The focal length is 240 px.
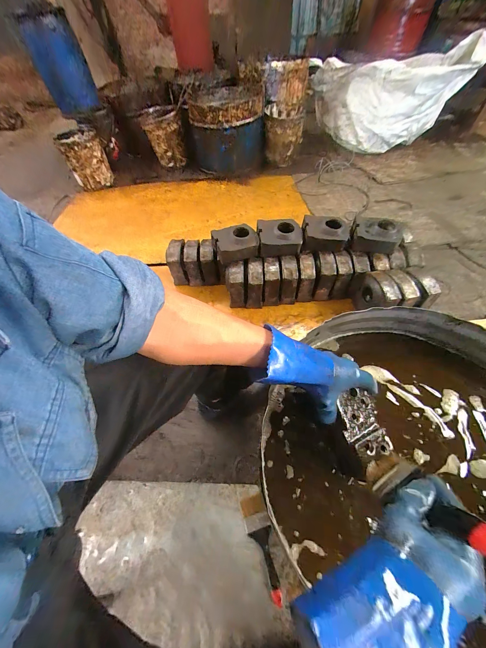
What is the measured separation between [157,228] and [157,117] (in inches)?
37.88

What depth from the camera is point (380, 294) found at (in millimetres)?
922

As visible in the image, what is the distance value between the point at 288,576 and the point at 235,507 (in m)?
0.179

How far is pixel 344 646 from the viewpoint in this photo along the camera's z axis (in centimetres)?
17.2

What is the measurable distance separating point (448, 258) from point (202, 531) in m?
1.652

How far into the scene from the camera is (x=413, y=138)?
2.026m

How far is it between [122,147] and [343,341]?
260.2 cm

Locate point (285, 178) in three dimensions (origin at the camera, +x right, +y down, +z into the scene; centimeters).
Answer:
(31.3, -107.3, 179.0)

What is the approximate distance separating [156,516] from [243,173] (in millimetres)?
2004

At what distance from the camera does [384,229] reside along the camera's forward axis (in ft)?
3.305

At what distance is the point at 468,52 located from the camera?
144.7 centimetres

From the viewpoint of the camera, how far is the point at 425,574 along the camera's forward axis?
0.206m

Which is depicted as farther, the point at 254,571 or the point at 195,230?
the point at 195,230

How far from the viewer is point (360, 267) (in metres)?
1.006

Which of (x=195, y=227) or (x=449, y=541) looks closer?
(x=449, y=541)

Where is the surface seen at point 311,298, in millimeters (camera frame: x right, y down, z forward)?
(318, -117, 1126)

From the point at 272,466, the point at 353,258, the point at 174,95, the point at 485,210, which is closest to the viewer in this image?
the point at 272,466

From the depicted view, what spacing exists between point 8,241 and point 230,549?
2.526ft

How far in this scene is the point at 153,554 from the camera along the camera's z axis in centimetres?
61.4

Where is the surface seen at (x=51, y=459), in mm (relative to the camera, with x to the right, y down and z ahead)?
(-166, 118, 211)

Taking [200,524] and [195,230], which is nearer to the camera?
[200,524]

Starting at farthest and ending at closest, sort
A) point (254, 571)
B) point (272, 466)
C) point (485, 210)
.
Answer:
point (485, 210)
point (254, 571)
point (272, 466)

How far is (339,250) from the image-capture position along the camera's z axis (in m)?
1.047
